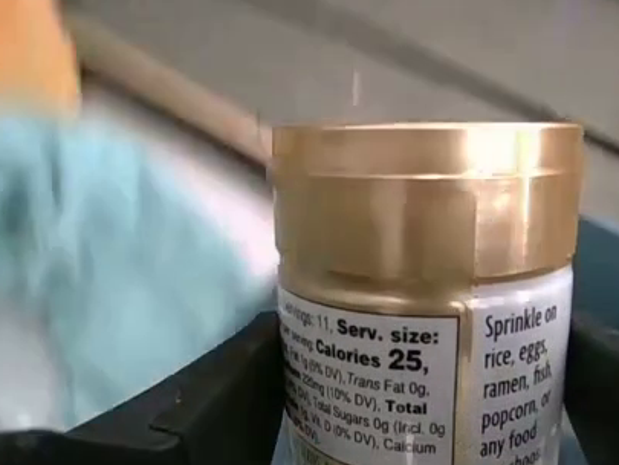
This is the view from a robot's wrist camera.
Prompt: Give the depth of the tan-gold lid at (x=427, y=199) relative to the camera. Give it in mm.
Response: Close to 73 millimetres.

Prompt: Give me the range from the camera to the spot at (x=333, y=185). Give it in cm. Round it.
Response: Maybe 8 centimetres.

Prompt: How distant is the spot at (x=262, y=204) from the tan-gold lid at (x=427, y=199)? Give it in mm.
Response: My estimate is 315 millimetres.

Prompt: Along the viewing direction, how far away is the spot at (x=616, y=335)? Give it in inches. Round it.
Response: 3 inches from the camera.

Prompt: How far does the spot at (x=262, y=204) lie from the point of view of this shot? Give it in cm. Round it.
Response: 38 centimetres, roughly.

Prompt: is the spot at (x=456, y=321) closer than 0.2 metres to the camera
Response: yes

